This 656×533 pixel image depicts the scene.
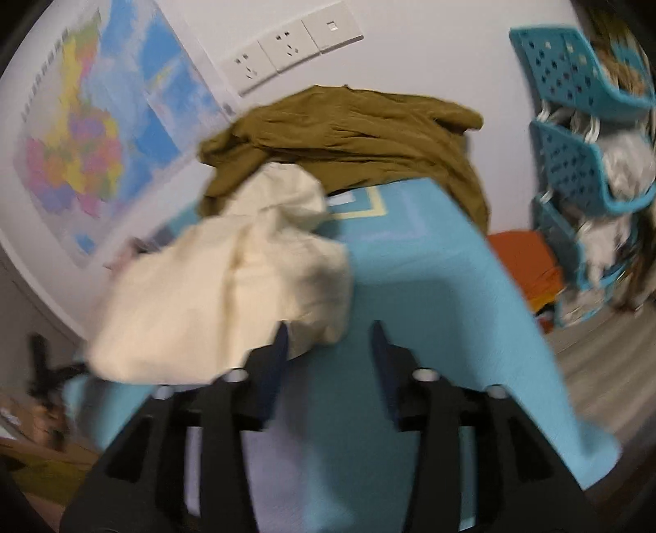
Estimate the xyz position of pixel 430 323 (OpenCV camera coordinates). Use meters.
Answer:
(0.066, 0.035, 0.151)

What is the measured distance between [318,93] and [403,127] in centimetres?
12.9

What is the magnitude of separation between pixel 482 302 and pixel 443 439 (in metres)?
0.118

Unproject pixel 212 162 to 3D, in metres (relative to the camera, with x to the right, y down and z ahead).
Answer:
(-0.190, -0.174, 0.352)

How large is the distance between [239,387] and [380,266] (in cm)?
15.8

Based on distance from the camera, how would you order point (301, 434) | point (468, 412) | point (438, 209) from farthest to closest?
point (438, 209) > point (301, 434) > point (468, 412)

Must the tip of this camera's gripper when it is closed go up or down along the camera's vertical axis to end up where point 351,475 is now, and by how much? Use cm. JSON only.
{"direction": "down", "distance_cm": 7.7}

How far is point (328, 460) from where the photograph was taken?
11.4 centimetres

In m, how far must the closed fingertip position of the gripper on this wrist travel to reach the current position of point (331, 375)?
0.044

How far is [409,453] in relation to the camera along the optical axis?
10.1 cm

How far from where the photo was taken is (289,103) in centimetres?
29.5

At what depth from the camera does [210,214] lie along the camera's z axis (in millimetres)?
372

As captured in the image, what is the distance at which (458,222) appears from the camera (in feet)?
0.636

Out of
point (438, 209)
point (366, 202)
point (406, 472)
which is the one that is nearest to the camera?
point (406, 472)

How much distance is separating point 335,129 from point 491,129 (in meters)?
0.377

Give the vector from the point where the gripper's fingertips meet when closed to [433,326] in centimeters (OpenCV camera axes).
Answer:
(6.6, 0.0, 1.9)

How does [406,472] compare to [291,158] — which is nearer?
[406,472]

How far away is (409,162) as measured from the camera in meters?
0.270

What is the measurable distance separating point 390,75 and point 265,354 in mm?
481

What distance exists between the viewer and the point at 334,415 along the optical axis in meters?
0.135

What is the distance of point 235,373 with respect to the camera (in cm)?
7.6

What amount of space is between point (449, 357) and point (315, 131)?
282mm

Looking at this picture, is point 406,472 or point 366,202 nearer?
point 406,472

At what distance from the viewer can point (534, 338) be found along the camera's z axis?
0.107 m

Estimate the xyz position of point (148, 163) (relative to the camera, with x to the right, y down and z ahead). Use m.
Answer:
(-0.416, -0.243, 0.432)

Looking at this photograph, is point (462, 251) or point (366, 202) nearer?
point (462, 251)

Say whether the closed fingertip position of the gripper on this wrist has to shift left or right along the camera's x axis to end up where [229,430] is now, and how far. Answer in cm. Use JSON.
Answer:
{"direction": "left", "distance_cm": 2.7}
